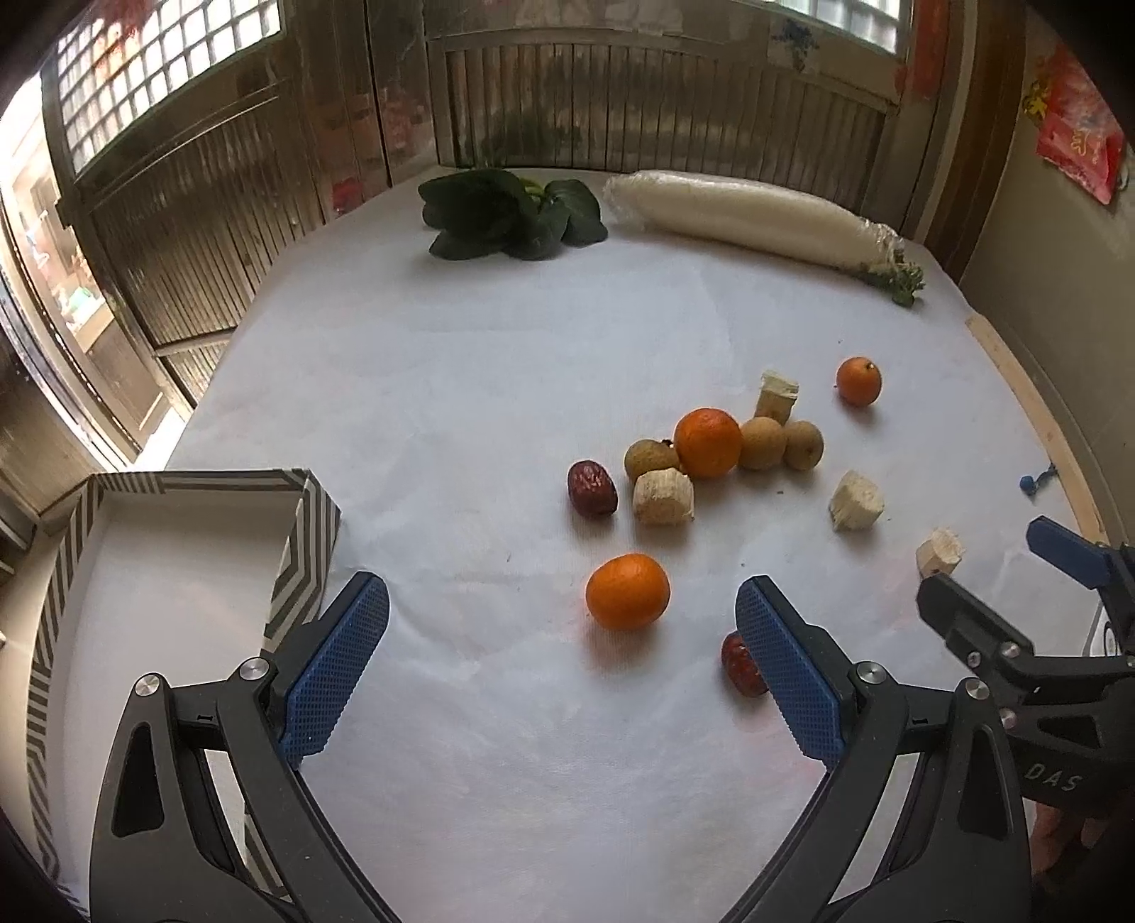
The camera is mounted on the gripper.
Does the chunk need to move down or up in the image so that it reaches the red date?
Answer:
down
To get to the white cloth at pixel (462, 370), must the red date move right or left in the picture?
Answer:
left
From what you can see, is the chunk too wide to fit between fingers opened to 1.6 cm? Write 1 for yes and 0 for no.
Answer:
1
Direction in the image for moving the red date to the white cloth at pixel (462, 370)? Answer up or down.
Answer:
up
